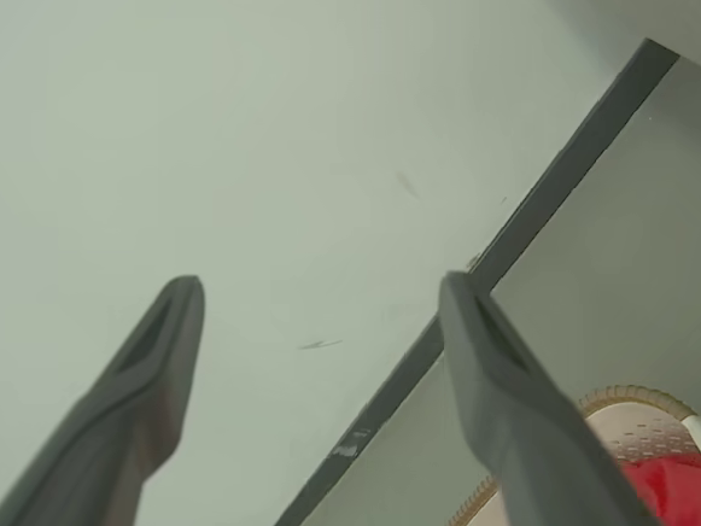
Prompt: What's the distance from my viewpoint to pixel <690, 200>? Tell me briefly.
Response: Maybe 562 mm.

Prompt: What's the depth to pixel <109, 409>? Tell me briefly.
Response: Pixel <109, 409> sits about 77 mm away.

Prompt: camera to pixel <649, 115> distance pls
Tell me briefly.
Response: Pixel <649, 115> sits about 625 mm away.

Prompt: Determine whether pixel <495, 118> or pixel <553, 508> is closer to the camera. Tell me briefly.
Response: I'd say pixel <553, 508>.

Prompt: Find the depth of pixel <165, 235>. Tell me briefly.
Response: 617 mm or so.

Prompt: Tell me the distance from the viewpoint to pixel <65, 445>. Tell me briefly.
Response: It's roughly 71 mm from the lens.

Prompt: What is the Euclidean distance between pixel <495, 118> and pixel <65, 445>? Tell me briefly.
Response: About 590 mm apart.

